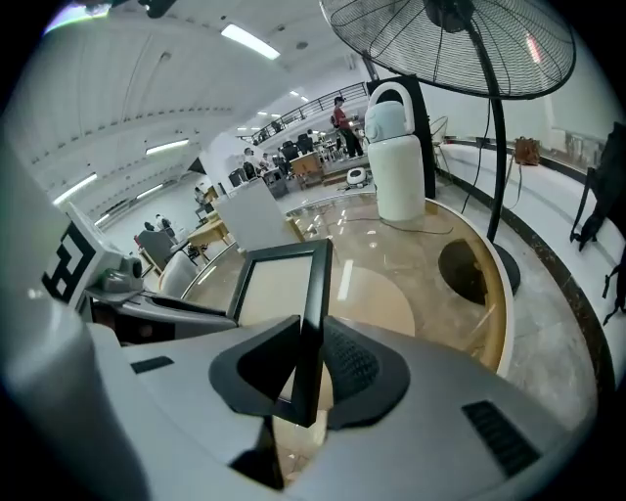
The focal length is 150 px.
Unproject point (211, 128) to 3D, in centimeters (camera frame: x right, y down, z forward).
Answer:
(-298.3, -347.5, 317.4)

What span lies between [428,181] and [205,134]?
5.617m

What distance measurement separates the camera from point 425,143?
2.828 feet

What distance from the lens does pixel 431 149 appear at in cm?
87.3

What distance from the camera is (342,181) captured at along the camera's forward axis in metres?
2.881

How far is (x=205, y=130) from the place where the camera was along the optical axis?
10.191ft

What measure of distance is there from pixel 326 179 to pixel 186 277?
3.089 m

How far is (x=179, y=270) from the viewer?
105.3 cm

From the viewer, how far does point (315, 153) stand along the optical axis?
3.073 meters

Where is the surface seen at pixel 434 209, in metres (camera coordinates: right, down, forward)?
(0.248, -0.074, 0.248)

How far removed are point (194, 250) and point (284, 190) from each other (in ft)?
9.474

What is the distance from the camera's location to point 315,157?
3128 mm

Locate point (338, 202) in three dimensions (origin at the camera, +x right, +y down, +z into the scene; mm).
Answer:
(86, -147, 476)

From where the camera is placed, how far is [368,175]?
2.415 metres

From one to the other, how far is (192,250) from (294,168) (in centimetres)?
290.2

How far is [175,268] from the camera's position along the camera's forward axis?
3.329 ft

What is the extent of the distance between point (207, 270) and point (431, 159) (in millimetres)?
1604
